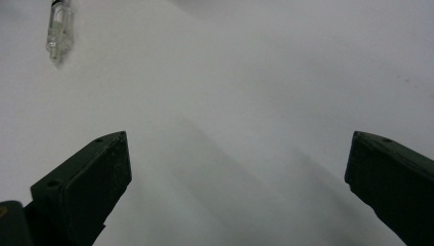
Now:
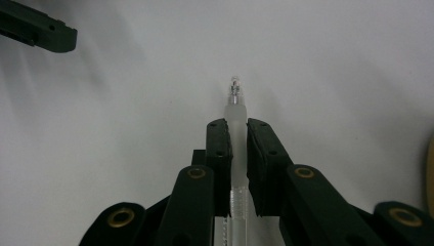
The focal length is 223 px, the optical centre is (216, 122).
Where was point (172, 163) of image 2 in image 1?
out of view
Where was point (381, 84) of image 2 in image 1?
out of view
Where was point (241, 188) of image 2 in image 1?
out of view
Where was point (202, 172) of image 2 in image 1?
on the gripper
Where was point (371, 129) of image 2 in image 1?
out of view
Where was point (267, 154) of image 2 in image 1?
on the gripper
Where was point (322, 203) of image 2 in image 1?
on the gripper
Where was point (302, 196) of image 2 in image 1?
on the gripper
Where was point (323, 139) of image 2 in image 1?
out of view
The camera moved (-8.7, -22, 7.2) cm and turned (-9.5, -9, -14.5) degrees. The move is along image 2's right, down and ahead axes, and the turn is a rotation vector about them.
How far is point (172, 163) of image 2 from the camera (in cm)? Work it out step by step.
Match in image 1: out of view, so can't triangulate
Depth by eye: about 13.6 cm
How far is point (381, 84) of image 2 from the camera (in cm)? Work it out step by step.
Match in image 1: out of view, so can't triangulate
Depth by eye: about 13.2 cm
